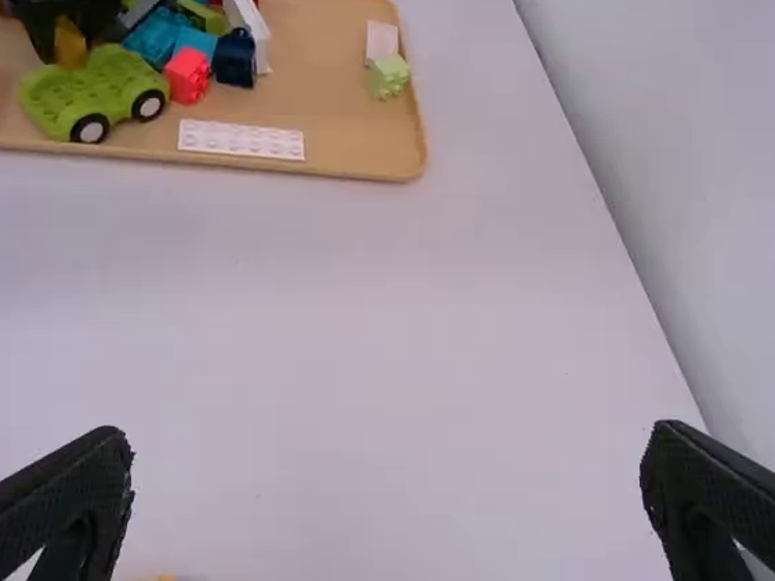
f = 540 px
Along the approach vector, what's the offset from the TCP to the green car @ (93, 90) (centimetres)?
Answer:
33.7 cm
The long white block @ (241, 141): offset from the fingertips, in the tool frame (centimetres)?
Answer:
Left by 11.7 cm, down by 3.2 cm, forward by 35.1 cm
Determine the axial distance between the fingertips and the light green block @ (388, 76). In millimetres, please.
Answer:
445 mm
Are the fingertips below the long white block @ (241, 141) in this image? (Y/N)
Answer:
Y
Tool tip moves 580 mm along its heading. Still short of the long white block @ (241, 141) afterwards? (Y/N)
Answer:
N
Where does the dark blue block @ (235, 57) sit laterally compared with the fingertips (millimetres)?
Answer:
Left by 127 mm
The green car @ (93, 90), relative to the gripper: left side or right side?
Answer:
Left
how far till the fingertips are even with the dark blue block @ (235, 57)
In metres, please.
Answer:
0.401 m
